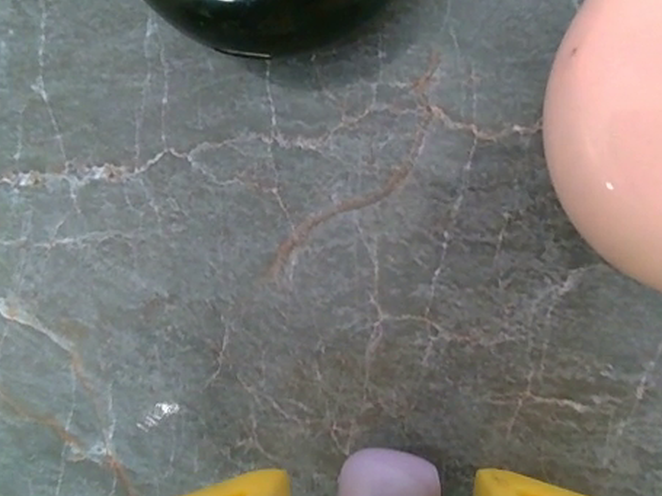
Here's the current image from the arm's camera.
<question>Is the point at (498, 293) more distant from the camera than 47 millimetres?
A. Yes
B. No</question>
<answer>A</answer>
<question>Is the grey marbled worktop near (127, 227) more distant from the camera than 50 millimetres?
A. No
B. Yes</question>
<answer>B</answer>
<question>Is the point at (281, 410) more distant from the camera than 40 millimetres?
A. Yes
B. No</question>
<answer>A</answer>
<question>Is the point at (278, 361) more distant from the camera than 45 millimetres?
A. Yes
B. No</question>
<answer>A</answer>
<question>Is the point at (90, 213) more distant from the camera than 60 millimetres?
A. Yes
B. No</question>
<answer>A</answer>
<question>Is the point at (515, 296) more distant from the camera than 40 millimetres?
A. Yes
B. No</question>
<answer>A</answer>
